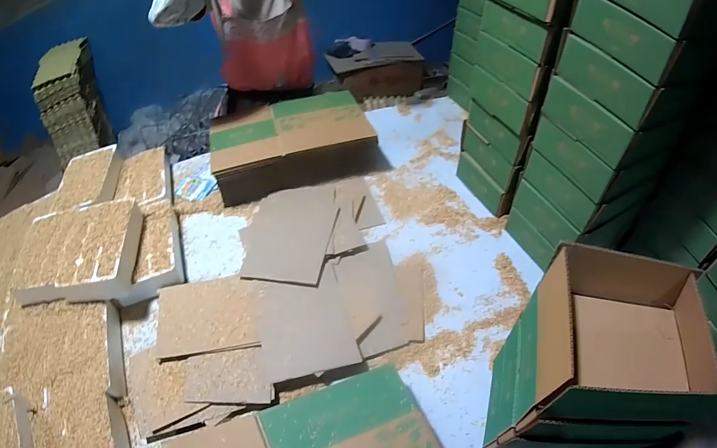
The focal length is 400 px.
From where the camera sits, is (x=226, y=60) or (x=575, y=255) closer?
(x=575, y=255)

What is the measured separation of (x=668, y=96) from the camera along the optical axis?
44.9cm

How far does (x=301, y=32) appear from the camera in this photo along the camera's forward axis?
106.4cm

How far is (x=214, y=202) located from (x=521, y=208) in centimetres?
78.4

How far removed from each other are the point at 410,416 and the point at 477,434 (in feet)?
0.511

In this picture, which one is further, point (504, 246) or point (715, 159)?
point (504, 246)

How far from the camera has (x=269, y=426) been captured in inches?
22.15

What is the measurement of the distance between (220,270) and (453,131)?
80.4 cm

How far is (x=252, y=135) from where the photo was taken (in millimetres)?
1015

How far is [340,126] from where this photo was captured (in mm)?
1034

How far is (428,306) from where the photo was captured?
2.617ft

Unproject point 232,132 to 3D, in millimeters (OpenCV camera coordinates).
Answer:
(-352, -250, 1040)

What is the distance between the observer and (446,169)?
110.1 centimetres

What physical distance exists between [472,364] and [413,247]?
308 mm

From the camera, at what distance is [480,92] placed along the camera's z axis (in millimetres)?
856

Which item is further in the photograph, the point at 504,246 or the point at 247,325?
the point at 504,246

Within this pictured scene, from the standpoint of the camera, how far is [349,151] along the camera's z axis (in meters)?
1.027

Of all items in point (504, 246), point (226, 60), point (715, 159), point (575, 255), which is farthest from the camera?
point (226, 60)

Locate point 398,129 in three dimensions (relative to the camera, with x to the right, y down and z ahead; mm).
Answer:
(123, -301, 1231)

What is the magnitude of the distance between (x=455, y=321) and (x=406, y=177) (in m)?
0.450

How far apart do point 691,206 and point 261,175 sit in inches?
39.22

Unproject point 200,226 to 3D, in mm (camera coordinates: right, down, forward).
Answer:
(-415, 5, 980)

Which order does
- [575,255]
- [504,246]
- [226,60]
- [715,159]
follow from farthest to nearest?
1. [226,60]
2. [504,246]
3. [715,159]
4. [575,255]
